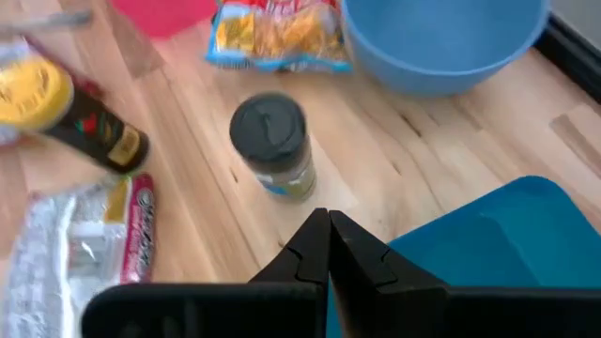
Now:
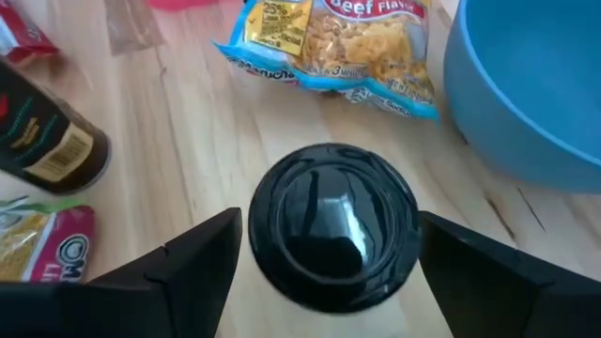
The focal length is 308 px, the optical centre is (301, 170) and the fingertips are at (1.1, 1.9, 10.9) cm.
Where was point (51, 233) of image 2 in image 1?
[132, 189]
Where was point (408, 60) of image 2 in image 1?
[323, 36]
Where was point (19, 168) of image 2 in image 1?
[103, 155]
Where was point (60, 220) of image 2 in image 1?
[134, 181]
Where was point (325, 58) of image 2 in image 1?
[271, 47]
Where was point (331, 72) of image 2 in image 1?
[277, 55]
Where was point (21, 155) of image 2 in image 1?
[105, 147]
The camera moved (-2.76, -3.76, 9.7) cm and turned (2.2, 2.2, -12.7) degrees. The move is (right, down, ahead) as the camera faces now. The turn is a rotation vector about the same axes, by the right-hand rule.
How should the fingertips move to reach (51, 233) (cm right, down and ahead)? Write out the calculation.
Same point in image 1: (132, 189)
Lens distortion: small
Corrected for the turn = (132, 189) rotated by (-2.2, -2.2, 12.7) degrees = (115, 161)
Shift in y = 161 - 233 = -72 px
Pixels from centre = 161 - 170 = -9 px
Depth = (focal length * move down - pixels from centre * move ahead) / shift = (308 * (-3.76) - (-9) * 9.7) / (-72) = (-1158.08 - (-87.3)) / (-72) = -1070.78 / (-72) = 14.9 cm
Right of the camera: about -12.3 cm
Down from the camera: about 3.1 cm
From the fingertips = (right, down, depth) - fingertips = (-12.3, 3.1, 14.9) - (1.1, 1.9, 10.9) = (-13.4, 1.2, 4.0) cm
If I closed now, would that point be between the fingertips? no
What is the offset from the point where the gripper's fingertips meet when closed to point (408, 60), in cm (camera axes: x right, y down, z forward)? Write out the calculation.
Same point in image 1: (323, 36)
Lens distortion: small
Corrected for the turn = (323, 36) rotated by (-2.2, -2.2, 12.7) degrees = (338, 57)
Shift in x = 338 - 408 = -70 px
Pixels from centre = 338 - 301 = 37 px
Depth = (focal length * move right - pixels from centre * move ahead) / shift = (308 * (-2.76) - 37 * 9.7) / (-70) = (-850.08 - 358.9) / (-70) = -1208.98 / (-70) = 17.3 cm
Right of the camera = (x - centre x) * depth / focal length = (408 - 301) * 17.3 / 308 = 6.0 cm
Down from the camera = (y - centre y) * depth / focal length = (60 - 170) * 17.3 / 308 = -6.2 cm
From the fingertips = (right, down, depth) - fingertips = (6.0, -6.2, 17.3) - (1.1, 1.9, 10.9) = (4.9, -8.1, 6.4) cm
If I closed now, would that point be between the fingertips? no
